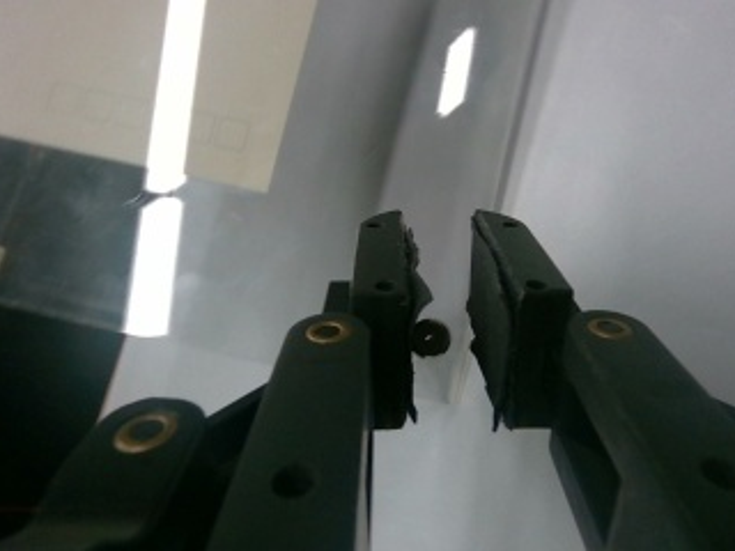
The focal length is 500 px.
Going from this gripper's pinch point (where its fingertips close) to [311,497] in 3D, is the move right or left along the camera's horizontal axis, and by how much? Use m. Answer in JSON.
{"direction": "left", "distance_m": 0.019}

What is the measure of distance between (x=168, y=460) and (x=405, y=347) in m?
0.04

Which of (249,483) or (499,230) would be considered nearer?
(249,483)

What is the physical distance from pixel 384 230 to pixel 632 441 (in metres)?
0.07

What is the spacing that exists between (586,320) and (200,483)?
59mm

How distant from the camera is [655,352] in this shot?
0.07 metres

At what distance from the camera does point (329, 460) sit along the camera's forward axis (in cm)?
5.4

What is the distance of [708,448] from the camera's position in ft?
0.17

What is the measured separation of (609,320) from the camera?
75 mm

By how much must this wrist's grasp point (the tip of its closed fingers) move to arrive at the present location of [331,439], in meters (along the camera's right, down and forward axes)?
(-0.017, 0.023, -0.051)

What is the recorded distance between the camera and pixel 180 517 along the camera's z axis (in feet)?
0.18

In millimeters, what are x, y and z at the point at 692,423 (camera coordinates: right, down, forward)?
(37, 17, 54)

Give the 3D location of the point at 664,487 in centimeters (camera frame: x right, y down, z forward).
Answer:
(2.9, 2.1, 4.7)

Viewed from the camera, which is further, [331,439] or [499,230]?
[499,230]

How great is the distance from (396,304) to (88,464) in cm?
4.7

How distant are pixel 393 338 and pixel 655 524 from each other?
4.6 cm

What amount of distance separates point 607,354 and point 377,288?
0.127ft

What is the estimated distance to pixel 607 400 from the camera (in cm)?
6.0

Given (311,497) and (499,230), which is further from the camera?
(499,230)

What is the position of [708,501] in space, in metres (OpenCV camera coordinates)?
(0.032, 0.021, 0.044)

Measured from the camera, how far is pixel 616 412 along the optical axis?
58mm

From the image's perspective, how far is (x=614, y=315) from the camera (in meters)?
0.08

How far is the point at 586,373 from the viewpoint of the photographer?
0.07m

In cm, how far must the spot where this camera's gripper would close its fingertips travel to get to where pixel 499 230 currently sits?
1.6
